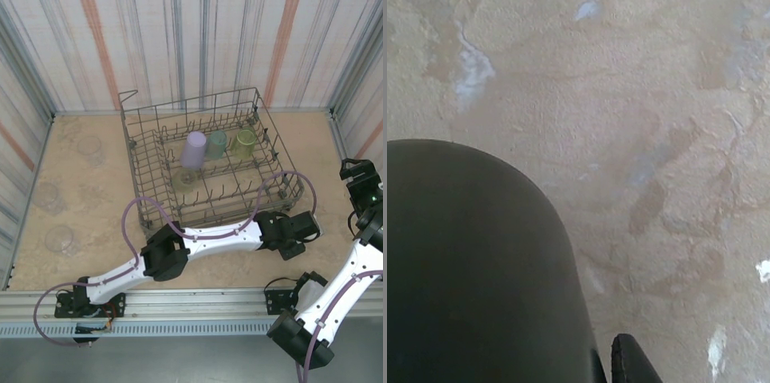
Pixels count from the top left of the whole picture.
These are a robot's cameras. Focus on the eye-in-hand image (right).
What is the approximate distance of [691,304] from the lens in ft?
0.459

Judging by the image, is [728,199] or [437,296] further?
[728,199]

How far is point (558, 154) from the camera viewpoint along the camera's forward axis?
0.496 feet

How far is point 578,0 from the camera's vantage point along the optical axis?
158 millimetres

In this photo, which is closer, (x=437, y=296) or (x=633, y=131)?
(x=437, y=296)

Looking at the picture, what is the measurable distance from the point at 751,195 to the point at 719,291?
0.033 meters

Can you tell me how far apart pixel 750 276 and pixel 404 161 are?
0.357ft

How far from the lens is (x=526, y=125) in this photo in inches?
6.05

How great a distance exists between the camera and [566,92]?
0.154 m

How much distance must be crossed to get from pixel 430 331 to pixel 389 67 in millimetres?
132

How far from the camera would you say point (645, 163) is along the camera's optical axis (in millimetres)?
148

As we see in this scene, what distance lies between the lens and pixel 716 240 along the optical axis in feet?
0.466

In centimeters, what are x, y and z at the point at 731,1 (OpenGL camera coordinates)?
(5.4, 6.6, -15.3)

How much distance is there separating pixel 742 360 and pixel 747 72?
0.095 meters

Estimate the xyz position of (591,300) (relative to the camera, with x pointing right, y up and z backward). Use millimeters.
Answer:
(5, -36, -143)

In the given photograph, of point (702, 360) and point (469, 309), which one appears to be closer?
point (469, 309)

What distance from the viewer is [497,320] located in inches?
2.54
